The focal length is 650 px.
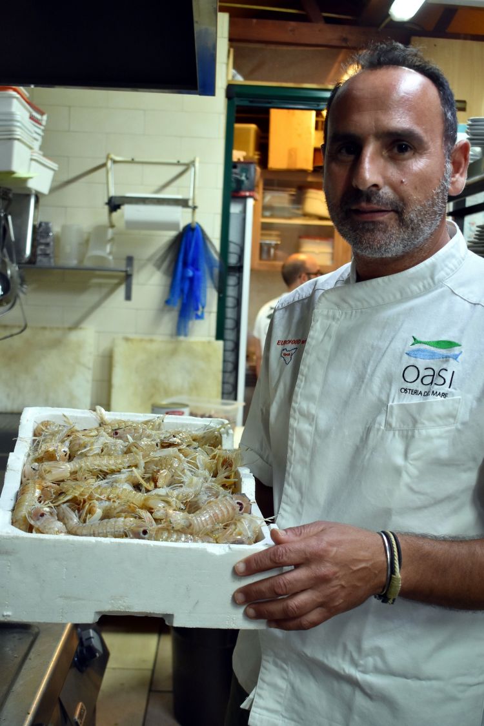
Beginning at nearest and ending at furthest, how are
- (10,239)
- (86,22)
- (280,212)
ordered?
(86,22) < (10,239) < (280,212)

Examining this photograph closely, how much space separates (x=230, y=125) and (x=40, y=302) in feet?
5.19

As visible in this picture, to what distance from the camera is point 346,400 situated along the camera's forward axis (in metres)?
1.21

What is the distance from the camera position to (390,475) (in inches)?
43.8

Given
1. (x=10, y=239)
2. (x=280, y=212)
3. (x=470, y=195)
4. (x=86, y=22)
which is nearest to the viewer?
(x=86, y=22)

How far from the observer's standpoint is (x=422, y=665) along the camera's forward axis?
3.64ft

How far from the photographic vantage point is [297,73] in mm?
4691

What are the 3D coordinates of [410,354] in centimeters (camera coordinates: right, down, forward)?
(30, -1, 116)

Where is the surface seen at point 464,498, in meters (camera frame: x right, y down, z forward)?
(0.38, 0.23, 1.10)

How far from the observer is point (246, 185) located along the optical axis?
162 inches

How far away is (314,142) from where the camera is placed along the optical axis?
5.12 meters

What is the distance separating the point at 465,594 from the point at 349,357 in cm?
45

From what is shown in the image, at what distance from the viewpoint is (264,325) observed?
4641mm

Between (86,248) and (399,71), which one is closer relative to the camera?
(399,71)

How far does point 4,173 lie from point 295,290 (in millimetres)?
2189

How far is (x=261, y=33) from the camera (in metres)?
4.46

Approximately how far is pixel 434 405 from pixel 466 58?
3977 millimetres

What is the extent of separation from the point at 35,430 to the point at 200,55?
0.74 m

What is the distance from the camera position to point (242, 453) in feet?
4.82

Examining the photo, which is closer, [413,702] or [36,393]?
[413,702]

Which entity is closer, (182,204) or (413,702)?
(413,702)

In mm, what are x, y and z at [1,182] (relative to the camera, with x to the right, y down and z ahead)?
(-1204, -905, 3271)

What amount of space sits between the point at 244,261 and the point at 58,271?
116cm
